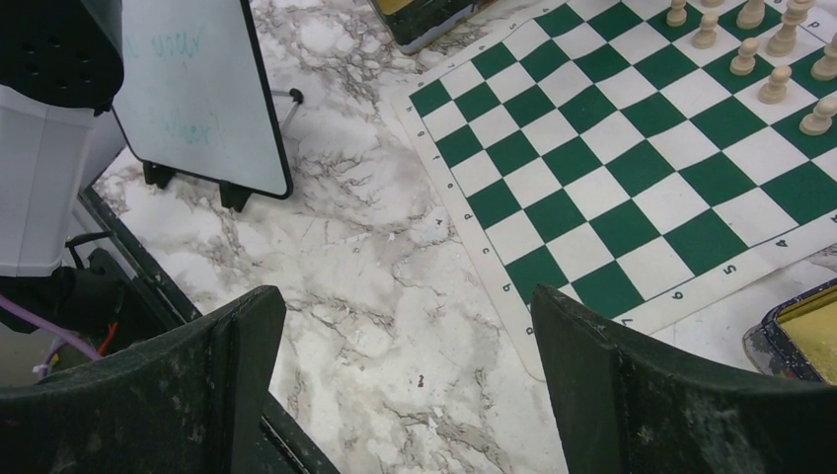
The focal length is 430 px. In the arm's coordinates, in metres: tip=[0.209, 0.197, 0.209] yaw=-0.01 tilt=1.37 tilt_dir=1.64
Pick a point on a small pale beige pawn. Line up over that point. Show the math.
Small pale beige pawn: pixel (774, 89)
Spot straight below the gripper: (508, 382)
Error right in the image ~ 0.219 m
Error up in the image ~ 0.190 m
Image right, in the arm's axes = (cos(yaw), sin(yaw)) = (cos(-0.01), sin(-0.01)) = (1.000, -0.010)
Image up, in the arm's axes = (-sin(yaw), cos(yaw)) = (0.010, 1.000)
Move = error right * image right + error up * image up = 0.219 * (1.000, -0.010) + 0.190 * (0.010, 1.000) = (0.221, 0.188) m
Target = tip + move = (0.209, 0.197) + (0.221, 0.188) = (0.430, 0.385) m
Distance to move = sqrt(0.221**2 + 0.188**2) = 0.290 m
Lined up already (within 0.02 m)? 0.290 >= 0.02, so no
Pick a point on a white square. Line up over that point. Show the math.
White square: pixel (669, 202)
Spot straight below the gripper: (508, 382)
Error right in the image ~ 0.134 m
Error up in the image ~ 0.119 m
Image right, in the arm's axes = (cos(yaw), sin(yaw)) = (cos(-0.01), sin(-0.01)) = (1.000, -0.010)
Image up, in the arm's axes = (-sin(yaw), cos(yaw)) = (0.010, 1.000)
Move = error right * image right + error up * image up = 0.134 * (1.000, -0.010) + 0.119 * (0.010, 1.000) = (0.135, 0.118) m
Target = tip + move = (0.209, 0.197) + (0.135, 0.118) = (0.344, 0.315) m
Distance to move = sqrt(0.135**2 + 0.118**2) = 0.179 m
Lined up already (within 0.02 m)? 0.179 >= 0.02, so no
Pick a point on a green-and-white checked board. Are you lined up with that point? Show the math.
Green-and-white checked board: pixel (638, 187)
Spot straight below the gripper: (508, 382)
Error right in the image ~ 0.117 m
Error up in the image ~ 0.137 m
Image right, in the arm's axes = (cos(yaw), sin(yaw)) = (cos(-0.01), sin(-0.01)) = (1.000, -0.010)
Image up, in the arm's axes = (-sin(yaw), cos(yaw)) = (0.010, 1.000)
Move = error right * image right + error up * image up = 0.117 * (1.000, -0.010) + 0.137 * (0.010, 1.000) = (0.118, 0.136) m
Target = tip + move = (0.209, 0.197) + (0.118, 0.136) = (0.327, 0.333) m
Distance to move = sqrt(0.118**2 + 0.136**2) = 0.180 m
Lined up (within 0.02 m)? 0.180 >= 0.02, so no
